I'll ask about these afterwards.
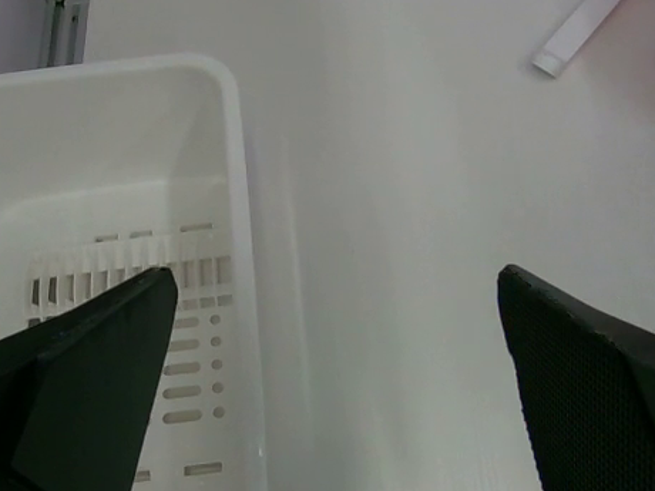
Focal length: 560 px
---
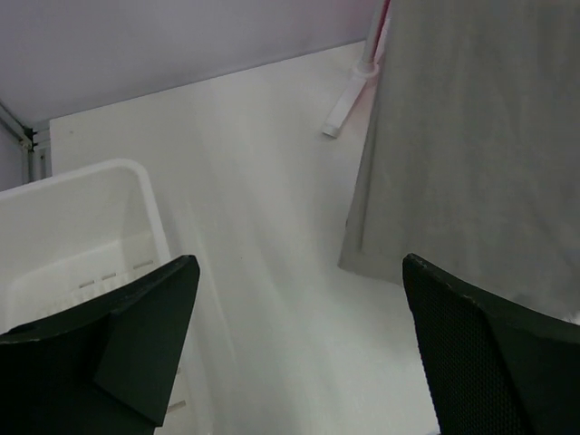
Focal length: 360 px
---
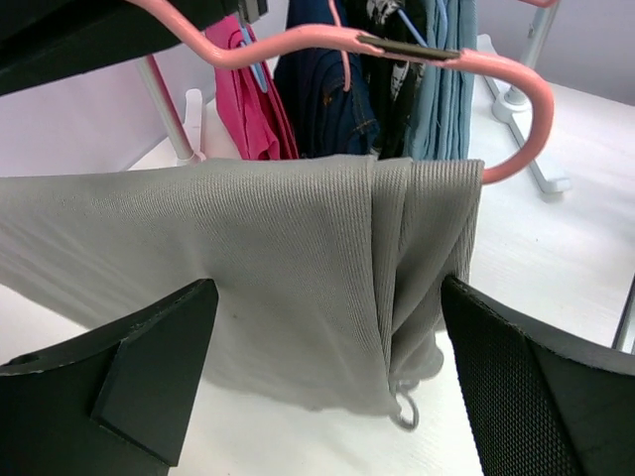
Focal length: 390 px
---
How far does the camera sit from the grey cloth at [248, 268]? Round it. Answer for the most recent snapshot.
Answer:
Roughly 14 cm.
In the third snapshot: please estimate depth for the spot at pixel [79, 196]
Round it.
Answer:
About 13 cm.
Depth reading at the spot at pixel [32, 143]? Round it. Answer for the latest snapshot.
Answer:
Maybe 52 cm.
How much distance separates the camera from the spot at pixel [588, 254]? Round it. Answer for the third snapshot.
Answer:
About 49 cm from the camera.
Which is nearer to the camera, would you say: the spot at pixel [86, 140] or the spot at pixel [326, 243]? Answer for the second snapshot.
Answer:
The spot at pixel [326, 243] is the nearer one.
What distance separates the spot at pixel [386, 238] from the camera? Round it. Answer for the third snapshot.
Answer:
Close to 11 cm.
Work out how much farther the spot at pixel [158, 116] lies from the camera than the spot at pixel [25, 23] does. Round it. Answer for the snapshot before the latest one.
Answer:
It's 13 cm deeper.
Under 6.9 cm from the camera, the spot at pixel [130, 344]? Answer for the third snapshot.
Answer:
no
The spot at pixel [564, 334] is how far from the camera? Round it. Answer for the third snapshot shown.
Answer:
About 9 cm from the camera.
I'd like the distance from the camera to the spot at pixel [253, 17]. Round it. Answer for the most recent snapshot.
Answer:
Depth: 12 cm.
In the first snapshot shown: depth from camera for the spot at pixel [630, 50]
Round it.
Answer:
It's roughly 57 cm from the lens.
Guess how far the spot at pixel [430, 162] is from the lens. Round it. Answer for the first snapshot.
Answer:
Around 53 cm.
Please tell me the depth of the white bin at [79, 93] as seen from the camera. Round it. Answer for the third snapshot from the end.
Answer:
Around 39 cm.
